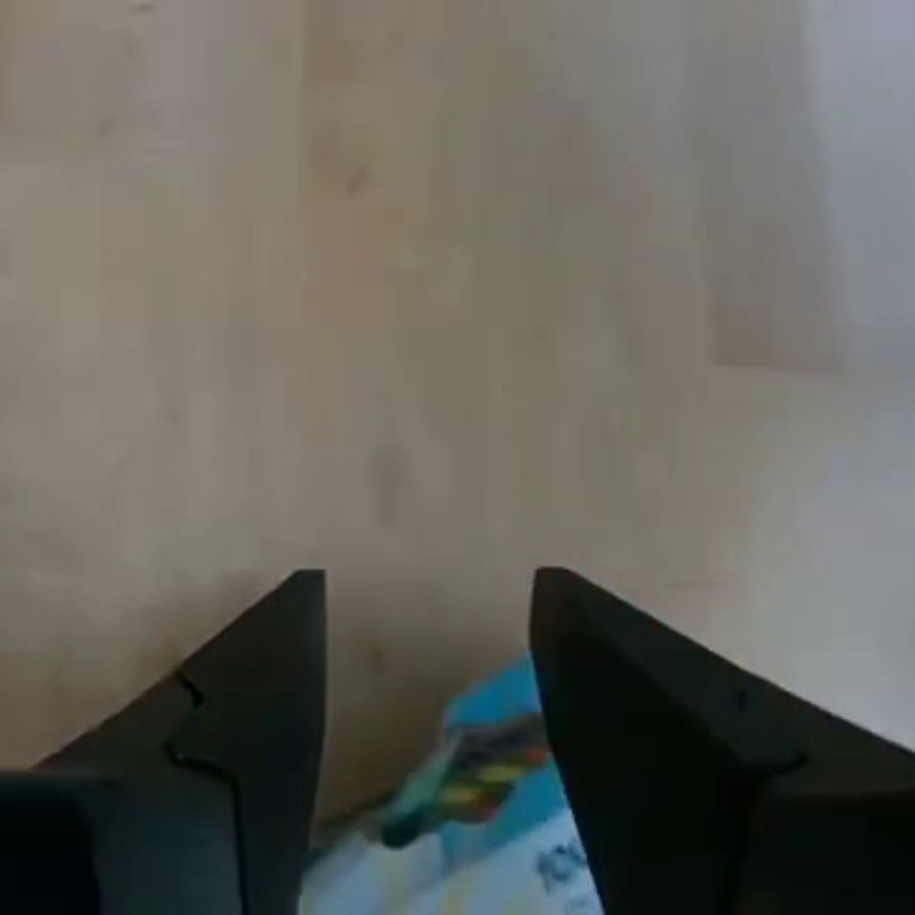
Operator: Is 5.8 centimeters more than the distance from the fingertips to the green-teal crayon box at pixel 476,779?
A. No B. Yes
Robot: B.
